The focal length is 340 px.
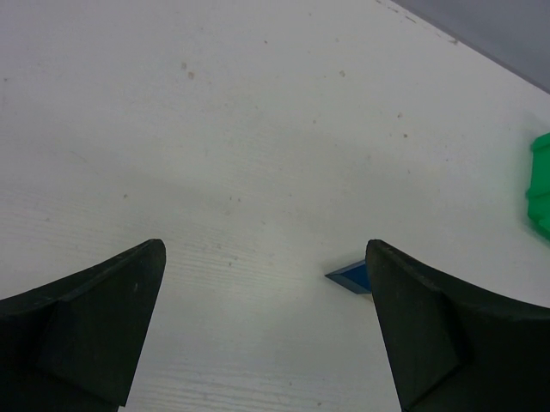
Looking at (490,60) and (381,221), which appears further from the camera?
(490,60)

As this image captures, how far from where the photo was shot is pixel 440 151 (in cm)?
43.0

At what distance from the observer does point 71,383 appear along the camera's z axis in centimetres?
8.2

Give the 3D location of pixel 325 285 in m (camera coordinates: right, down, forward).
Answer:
(0.043, 0.073, 0.318)

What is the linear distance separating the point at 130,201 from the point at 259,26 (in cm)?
23.6

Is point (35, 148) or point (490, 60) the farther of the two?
point (490, 60)

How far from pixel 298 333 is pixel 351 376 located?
68 mm

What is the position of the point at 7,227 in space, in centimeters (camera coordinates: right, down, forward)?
(-18.9, 1.3, 23.0)

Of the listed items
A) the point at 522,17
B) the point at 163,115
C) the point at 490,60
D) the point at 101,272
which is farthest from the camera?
the point at 490,60

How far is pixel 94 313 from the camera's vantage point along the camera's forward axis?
9.3cm

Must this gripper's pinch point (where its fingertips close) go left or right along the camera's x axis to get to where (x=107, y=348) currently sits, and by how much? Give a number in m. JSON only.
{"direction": "left", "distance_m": 0.043}

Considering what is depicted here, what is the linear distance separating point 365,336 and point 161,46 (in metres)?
0.336

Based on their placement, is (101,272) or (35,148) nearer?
(101,272)

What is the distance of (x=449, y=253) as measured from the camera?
1.295 ft

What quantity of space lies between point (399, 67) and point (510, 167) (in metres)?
0.224

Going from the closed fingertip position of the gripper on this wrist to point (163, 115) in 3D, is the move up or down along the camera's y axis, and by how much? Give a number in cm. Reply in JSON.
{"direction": "up", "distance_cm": 10.7}

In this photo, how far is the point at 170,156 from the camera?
0.943 ft

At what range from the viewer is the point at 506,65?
0.561m

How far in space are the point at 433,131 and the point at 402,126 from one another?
0.053 m

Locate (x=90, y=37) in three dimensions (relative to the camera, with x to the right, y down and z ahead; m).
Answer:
(-0.163, -0.147, 0.285)

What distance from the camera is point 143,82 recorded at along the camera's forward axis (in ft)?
0.964

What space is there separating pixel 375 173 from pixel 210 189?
18.9 centimetres

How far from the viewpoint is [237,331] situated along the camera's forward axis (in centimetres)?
27.5

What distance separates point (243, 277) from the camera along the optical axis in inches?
11.33

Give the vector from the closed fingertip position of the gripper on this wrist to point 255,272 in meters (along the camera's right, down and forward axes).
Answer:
(-0.013, 0.031, 0.145)

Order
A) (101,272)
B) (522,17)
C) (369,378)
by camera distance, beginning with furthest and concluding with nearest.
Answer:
(522,17) > (369,378) > (101,272)

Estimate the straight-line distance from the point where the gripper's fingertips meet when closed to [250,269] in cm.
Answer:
14.8
